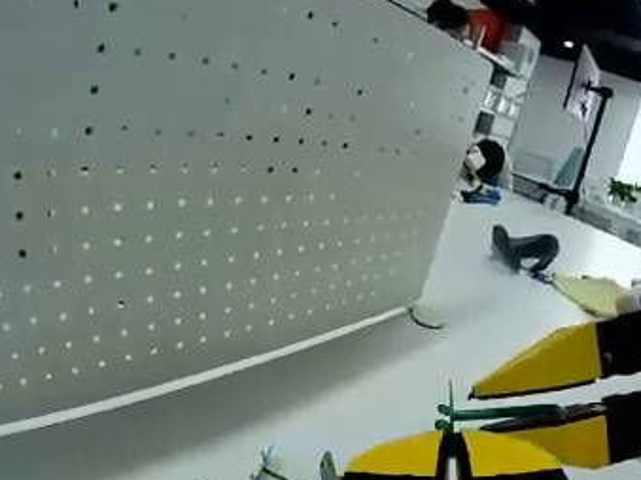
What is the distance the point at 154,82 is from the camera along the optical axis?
23.8 cm

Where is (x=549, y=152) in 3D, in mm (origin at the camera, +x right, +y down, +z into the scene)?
(2978, -1212, 4591)

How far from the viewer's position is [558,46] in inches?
171.37

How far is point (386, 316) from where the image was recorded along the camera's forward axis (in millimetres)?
545

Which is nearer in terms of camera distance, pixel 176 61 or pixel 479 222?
pixel 176 61

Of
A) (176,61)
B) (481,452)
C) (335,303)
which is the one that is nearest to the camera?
(481,452)

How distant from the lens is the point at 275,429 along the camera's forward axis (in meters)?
0.33

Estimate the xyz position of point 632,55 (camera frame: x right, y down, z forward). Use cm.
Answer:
(406.8, -267.4, 382.4)

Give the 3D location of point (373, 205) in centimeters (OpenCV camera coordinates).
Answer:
(5.7, -3.8, 42.9)

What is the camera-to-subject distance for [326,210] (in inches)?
15.28

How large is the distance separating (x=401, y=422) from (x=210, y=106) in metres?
0.32

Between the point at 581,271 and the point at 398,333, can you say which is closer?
the point at 398,333

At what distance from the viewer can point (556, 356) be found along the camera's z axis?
4.40 inches

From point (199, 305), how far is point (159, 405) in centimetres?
10.2

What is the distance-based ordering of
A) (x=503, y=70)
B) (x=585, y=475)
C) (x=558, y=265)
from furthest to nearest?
(x=503, y=70), (x=558, y=265), (x=585, y=475)

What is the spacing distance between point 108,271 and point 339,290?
0.860 feet

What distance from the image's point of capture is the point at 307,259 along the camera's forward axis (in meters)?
0.40

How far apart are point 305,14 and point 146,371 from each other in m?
0.32

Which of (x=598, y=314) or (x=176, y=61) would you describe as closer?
(x=176, y=61)

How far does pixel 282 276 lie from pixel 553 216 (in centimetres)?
159.9

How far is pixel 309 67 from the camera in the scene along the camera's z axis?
1.004ft

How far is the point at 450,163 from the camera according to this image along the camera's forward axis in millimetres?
490
